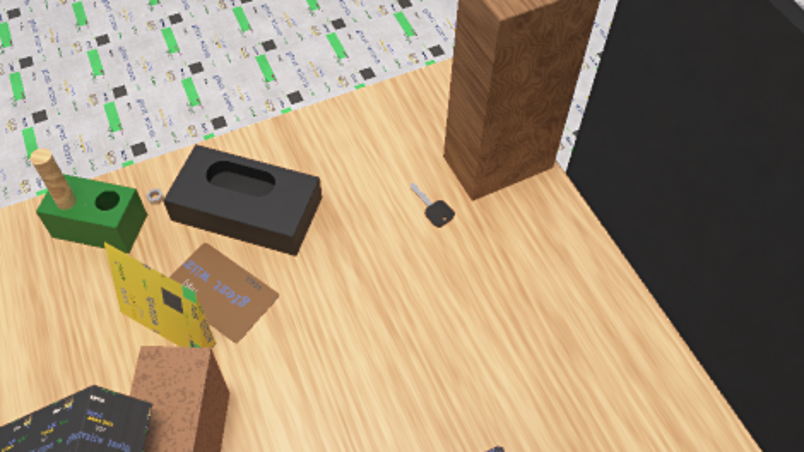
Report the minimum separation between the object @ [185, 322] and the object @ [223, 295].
Around 9 mm
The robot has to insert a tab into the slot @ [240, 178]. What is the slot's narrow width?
Around 27 mm
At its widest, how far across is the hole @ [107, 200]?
Around 20 mm
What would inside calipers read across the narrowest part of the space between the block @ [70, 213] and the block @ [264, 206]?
Around 22 mm
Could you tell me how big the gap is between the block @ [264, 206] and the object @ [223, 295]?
Around 11 mm
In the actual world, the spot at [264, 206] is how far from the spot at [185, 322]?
Around 120 mm
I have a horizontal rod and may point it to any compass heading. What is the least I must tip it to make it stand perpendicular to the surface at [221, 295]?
Around 90°
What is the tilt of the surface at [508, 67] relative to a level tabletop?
Around 90°
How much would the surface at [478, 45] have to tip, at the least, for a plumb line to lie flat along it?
Around 0°
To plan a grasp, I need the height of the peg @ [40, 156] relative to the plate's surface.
Around 64 mm
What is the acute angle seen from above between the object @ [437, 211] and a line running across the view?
Around 52°
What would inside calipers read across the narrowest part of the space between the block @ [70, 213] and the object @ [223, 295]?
Around 44 mm
